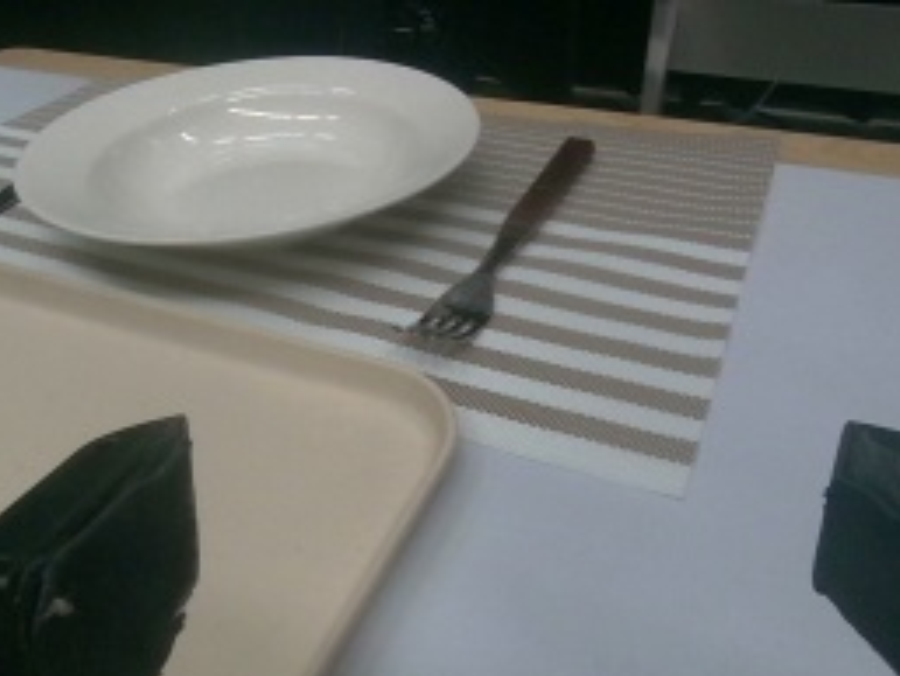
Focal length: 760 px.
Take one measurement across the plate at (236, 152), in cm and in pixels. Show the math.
True size: about 20.5 cm
Edges: (19, 185), (477, 119)
Size in the image = sqrt((477 - 19)^2 + (185 - 119)^2) = 463 px
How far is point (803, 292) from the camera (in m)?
0.30
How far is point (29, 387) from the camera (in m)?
0.27
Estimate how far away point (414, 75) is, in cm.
40.3
